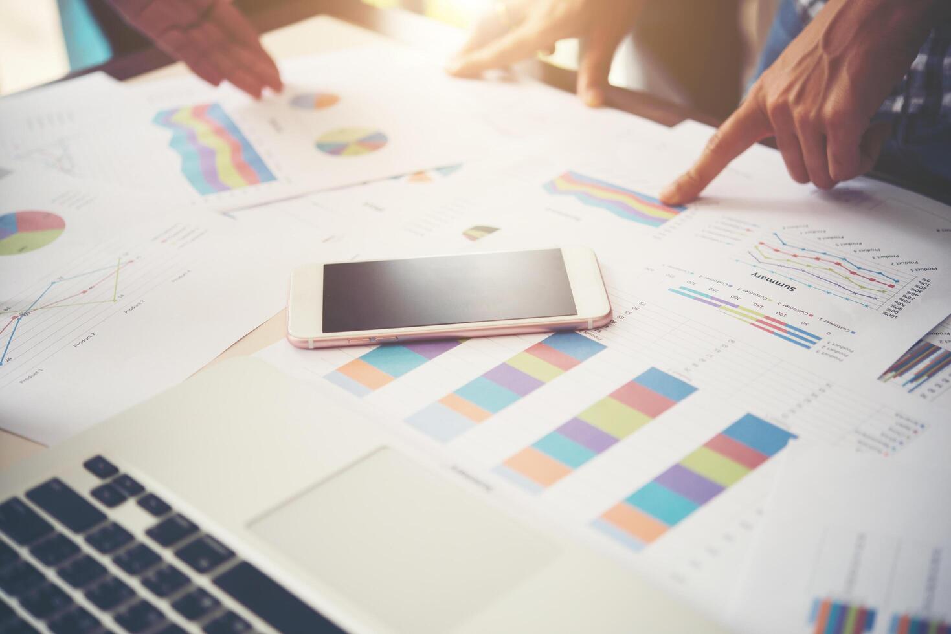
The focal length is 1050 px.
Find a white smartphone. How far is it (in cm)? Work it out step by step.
Pixel: (447, 299)
Endpoints: (287, 310), (604, 287)
Span in the image = sqrt((604 - 287)**2 + (310 - 287)**2) = 318 px
Physical span ~ 13.6 cm
Depth = focal length * physical span / span in the image = 1050 * 13.6 / 318 = 44.9 cm
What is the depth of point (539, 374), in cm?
42.0
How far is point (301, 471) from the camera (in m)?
0.377
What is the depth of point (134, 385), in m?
0.420
